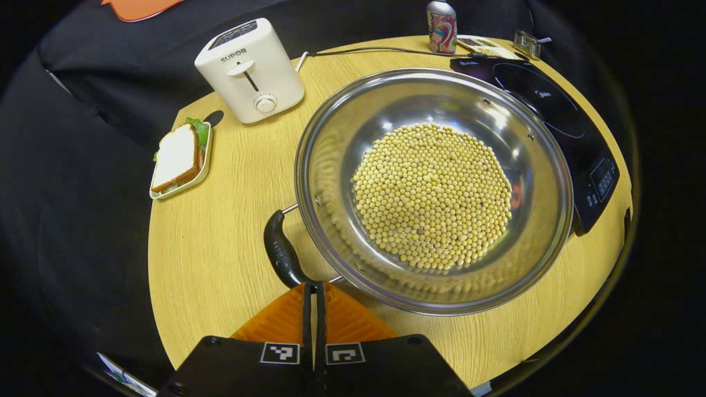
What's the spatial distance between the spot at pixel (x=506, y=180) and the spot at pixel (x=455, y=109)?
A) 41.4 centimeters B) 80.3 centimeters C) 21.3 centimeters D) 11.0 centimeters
D
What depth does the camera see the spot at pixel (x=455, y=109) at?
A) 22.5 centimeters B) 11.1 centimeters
A
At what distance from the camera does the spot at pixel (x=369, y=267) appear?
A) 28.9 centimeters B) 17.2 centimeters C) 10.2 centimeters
B
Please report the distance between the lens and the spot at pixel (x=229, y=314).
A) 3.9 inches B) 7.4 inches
B
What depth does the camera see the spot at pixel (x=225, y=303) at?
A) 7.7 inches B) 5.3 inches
A
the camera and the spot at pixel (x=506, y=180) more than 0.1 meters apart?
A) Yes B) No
A
